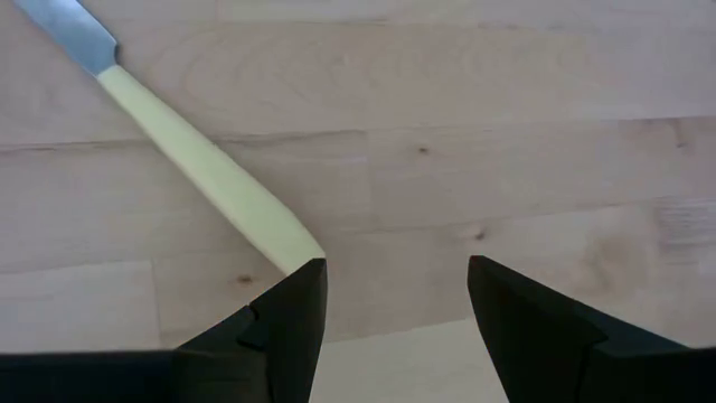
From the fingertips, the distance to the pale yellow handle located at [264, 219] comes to 59 millimetres.
